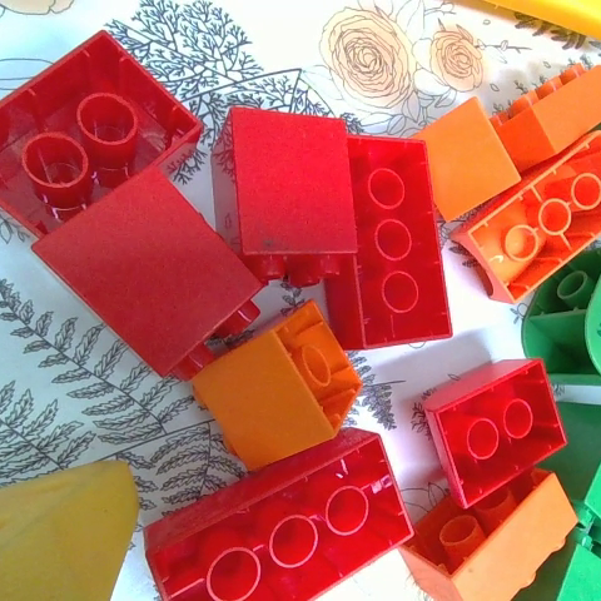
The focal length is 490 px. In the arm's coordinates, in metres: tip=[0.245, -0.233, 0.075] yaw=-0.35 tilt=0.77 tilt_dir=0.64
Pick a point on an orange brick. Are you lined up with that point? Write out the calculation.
Orange brick: pixel (281, 393)
Where the gripper would land if it went straight down: (309, 456)
Gap right in the image: about -0.009 m
Gap up in the image: about 0.016 m
Image right, in the arm's axes = (cos(yaw), sin(yaw)) = (cos(-0.35), sin(-0.35)) = (0.939, -0.343)
Image up, in the arm's axes = (-sin(yaw), cos(yaw)) = (0.343, 0.939)
Move = gap right * image right + gap up * image up = -0.009 * (0.939, -0.343) + 0.016 * (0.343, 0.939) = (-0.003, 0.018) m
Target = tip + move = (0.245, -0.233) + (-0.003, 0.018) = (0.242, -0.215) m
Distance to move = sqrt((-0.003)^2 + 0.018^2) = 0.018 m
Lined up (within 0.02 m)? 0.018 < 0.02, so yes
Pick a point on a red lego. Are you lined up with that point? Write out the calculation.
Red lego: pixel (306, 520)
Where the gripper would land if it went straight down: (309, 456)
Gap right in the image: about 0.000 m
Gap up in the image: about -0.016 m
Image right, in the arm's axes = (cos(yaw), sin(yaw)) = (cos(-0.35), sin(-0.35)) = (0.939, -0.343)
Image up, in the arm's axes = (-sin(yaw), cos(yaw)) = (0.343, 0.939)
Move = gap right * image right + gap up * image up = 0.000 * (0.939, -0.343) + (-0.016) * (0.343, 0.939) = (-0.005, -0.015) m
Target = tip + move = (0.245, -0.233) + (-0.005, -0.015) = (0.240, -0.248) m
Distance to move = sqrt((-0.005)^2 + (-0.015)^2) = 0.016 m
Lined up (within 0.02 m)? 0.016 < 0.02, so yes
